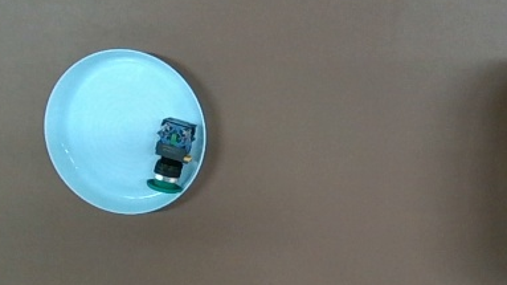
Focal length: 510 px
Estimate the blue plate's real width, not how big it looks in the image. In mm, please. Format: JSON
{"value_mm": 184}
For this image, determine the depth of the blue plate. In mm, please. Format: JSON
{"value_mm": 575}
